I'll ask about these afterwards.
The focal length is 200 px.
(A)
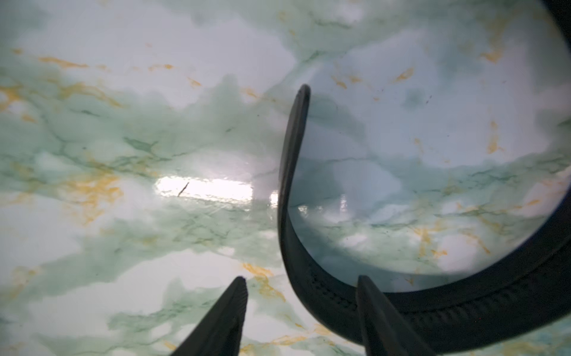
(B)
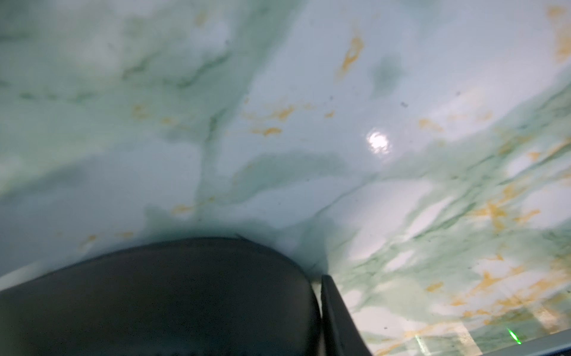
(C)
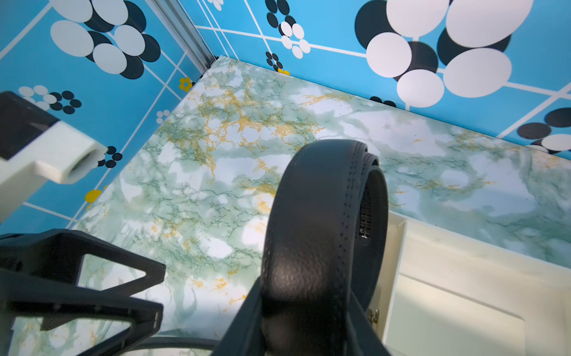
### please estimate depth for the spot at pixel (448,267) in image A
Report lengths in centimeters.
Approximately 13.7 cm

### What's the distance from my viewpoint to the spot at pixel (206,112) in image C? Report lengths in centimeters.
Approximately 39.1 cm

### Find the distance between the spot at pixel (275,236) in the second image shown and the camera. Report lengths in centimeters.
Approximately 8.1 cm

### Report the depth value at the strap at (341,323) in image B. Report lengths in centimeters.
Approximately 6.6 cm

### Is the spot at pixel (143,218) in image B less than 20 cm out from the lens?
Yes

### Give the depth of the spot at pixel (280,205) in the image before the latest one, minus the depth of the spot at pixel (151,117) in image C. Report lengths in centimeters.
-39.2 cm

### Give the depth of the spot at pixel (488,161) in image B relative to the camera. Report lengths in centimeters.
Approximately 7.3 cm

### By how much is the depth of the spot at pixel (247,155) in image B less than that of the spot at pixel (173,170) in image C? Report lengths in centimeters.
28.5 cm

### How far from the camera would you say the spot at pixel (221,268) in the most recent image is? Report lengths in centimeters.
Approximately 26.2 cm

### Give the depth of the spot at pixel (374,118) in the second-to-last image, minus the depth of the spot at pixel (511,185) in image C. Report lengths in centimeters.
-17.0 cm

